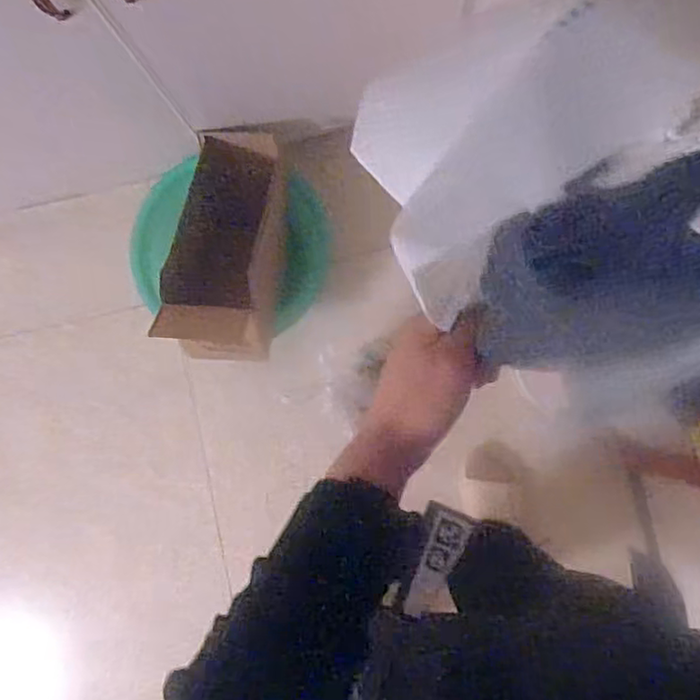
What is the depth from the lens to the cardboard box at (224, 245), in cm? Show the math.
Opposite edges: (253, 133), (205, 358)
Real size across the line of sight ≈ 39.2 cm
Apparent size = √((253 − 205)² + (358 − 133)²) = 230 px
Focal length ≈ 670 px
Depth = focal length × real size / apparent size = 670 × 39.2 / 230 = 114.2 cm
